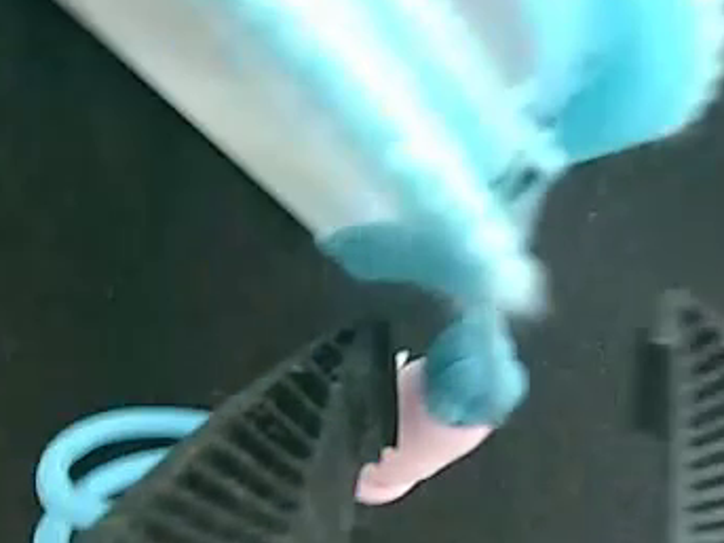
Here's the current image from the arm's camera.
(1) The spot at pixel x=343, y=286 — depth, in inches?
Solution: 9.6 inches
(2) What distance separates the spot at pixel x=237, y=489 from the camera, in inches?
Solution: 4.1 inches
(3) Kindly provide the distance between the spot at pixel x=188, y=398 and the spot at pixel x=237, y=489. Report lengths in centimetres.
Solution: 11.9 centimetres
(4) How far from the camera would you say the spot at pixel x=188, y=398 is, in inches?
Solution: 8.7 inches
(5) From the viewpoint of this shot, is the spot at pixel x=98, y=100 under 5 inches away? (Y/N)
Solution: N
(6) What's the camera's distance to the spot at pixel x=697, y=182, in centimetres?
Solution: 30.3 centimetres
